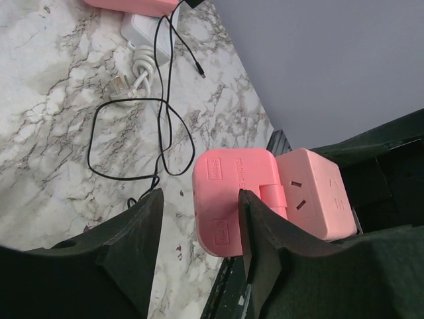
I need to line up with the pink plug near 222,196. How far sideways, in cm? right: 1.2 cm
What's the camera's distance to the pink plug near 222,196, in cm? 15.7 cm
